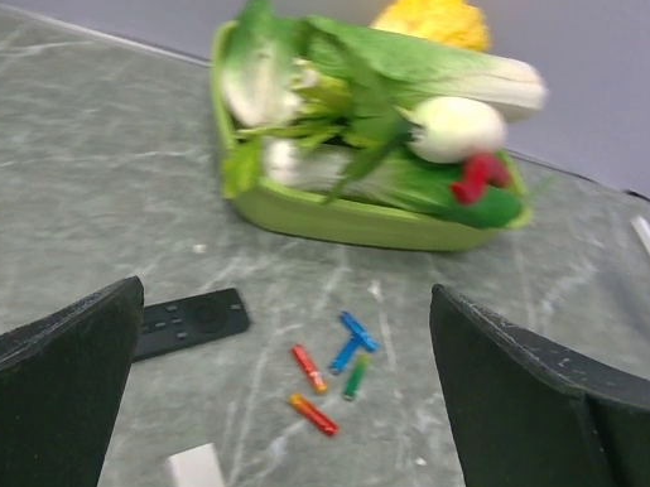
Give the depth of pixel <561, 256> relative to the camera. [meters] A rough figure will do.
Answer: 0.67 m
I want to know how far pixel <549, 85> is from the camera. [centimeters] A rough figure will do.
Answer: 71 cm
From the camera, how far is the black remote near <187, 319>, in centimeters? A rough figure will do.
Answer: 38 cm
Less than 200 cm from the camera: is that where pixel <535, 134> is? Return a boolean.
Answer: true
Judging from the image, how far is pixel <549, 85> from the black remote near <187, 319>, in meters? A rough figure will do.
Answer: 0.61 m
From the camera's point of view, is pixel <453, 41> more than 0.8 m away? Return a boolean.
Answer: false
